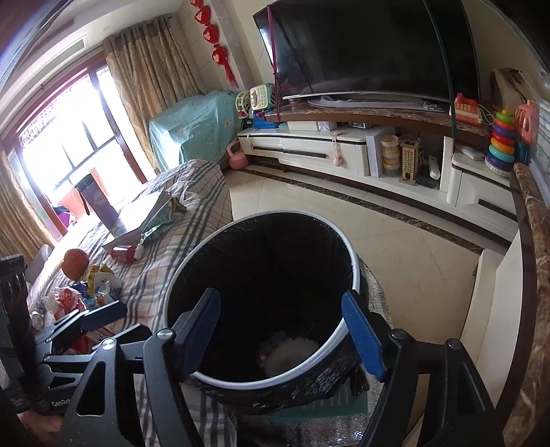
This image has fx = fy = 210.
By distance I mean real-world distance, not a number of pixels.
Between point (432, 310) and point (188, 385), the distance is 0.702 meters.
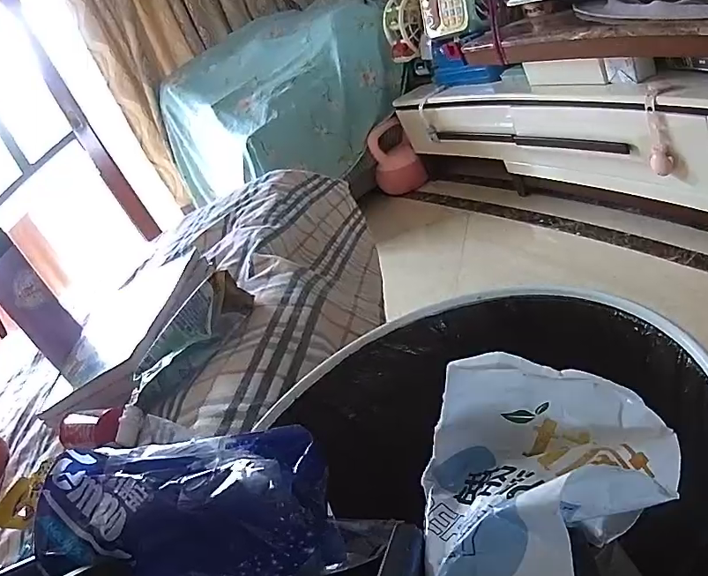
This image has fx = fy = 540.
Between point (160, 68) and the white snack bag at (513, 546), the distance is 2.714 meters.
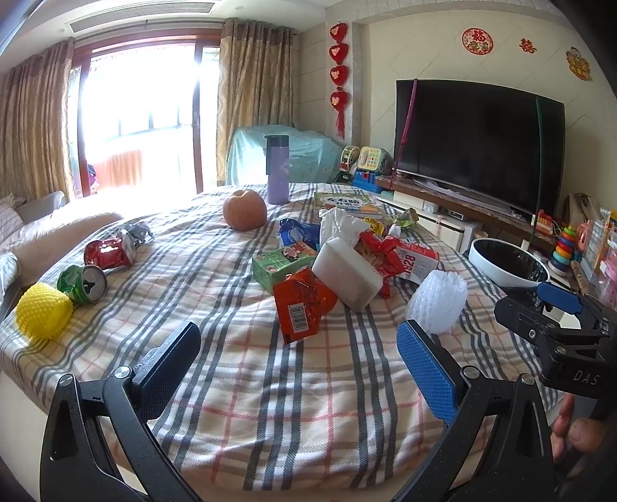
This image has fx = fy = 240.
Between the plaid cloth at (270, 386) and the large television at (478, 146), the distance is 1.589 meters.
